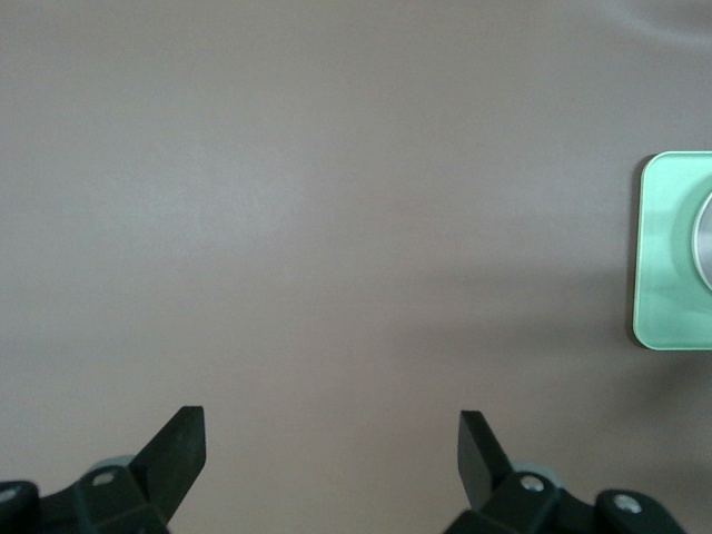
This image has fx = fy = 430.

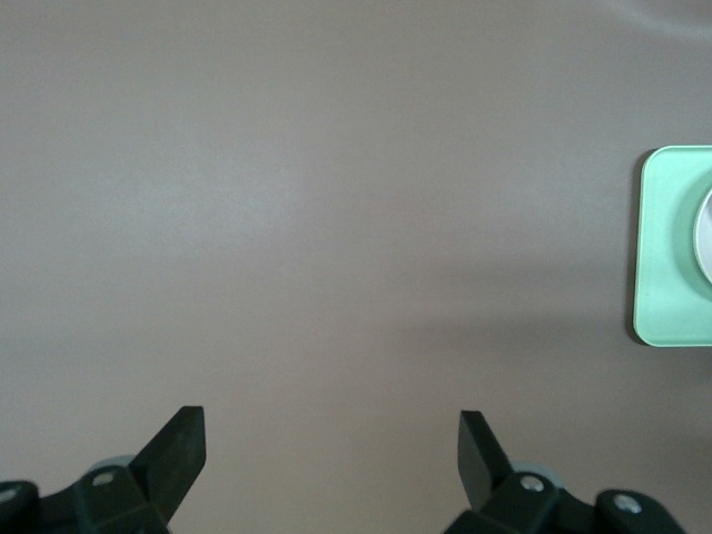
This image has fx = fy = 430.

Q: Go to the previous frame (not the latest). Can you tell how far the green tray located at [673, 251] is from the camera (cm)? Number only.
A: 57.8
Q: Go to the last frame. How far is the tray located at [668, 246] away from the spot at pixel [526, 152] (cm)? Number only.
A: 22.9
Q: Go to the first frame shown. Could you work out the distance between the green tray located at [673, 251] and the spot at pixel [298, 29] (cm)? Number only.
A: 58.1
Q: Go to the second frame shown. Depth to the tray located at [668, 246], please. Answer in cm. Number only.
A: 57.1
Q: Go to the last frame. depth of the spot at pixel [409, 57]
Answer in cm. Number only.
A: 55.2
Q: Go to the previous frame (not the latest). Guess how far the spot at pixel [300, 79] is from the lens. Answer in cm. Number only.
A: 56.2
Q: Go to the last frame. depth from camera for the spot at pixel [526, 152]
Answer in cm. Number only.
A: 56.3
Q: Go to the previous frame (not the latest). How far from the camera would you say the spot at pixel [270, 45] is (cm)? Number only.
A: 55.9
